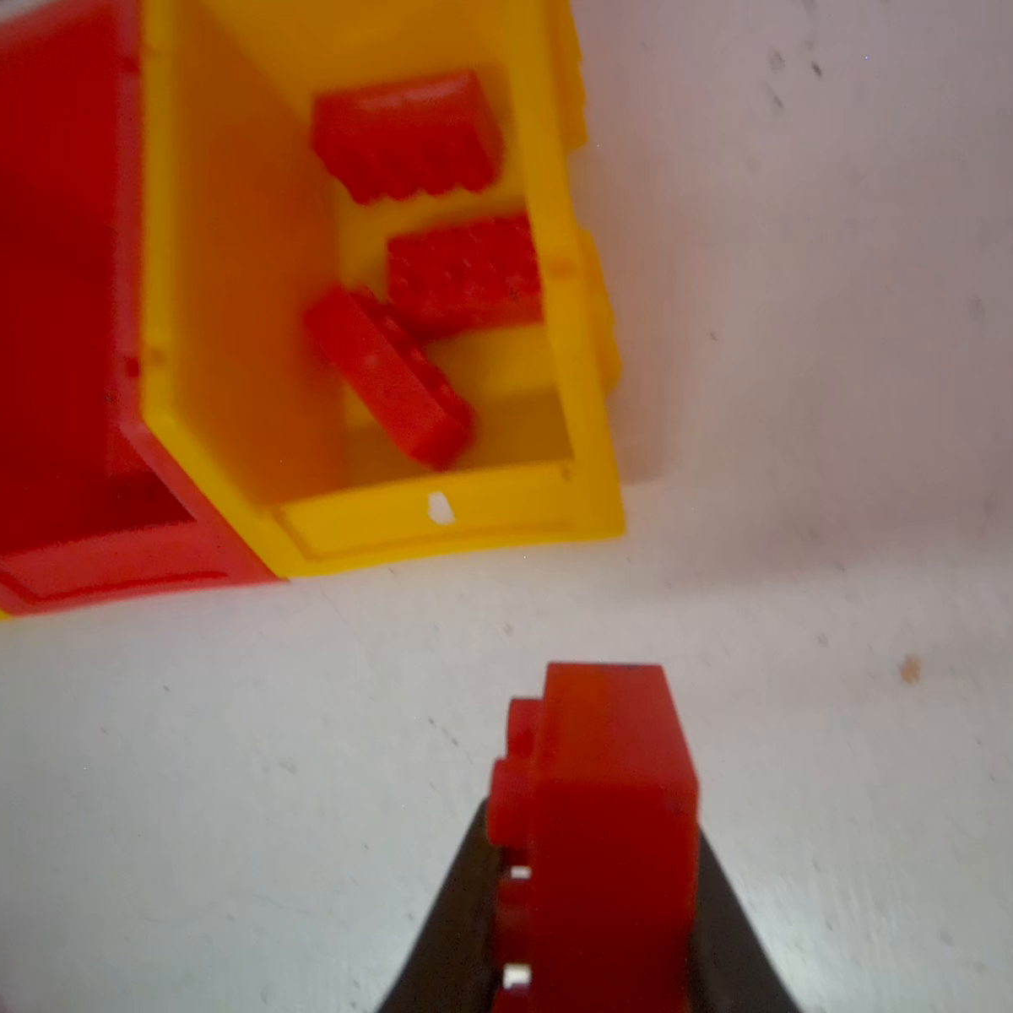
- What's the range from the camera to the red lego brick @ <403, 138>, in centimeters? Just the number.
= 20.4
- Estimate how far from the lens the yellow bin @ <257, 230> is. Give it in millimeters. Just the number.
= 196
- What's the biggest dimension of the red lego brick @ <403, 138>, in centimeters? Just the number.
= 6.7
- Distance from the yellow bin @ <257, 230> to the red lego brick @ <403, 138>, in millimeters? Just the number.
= 59
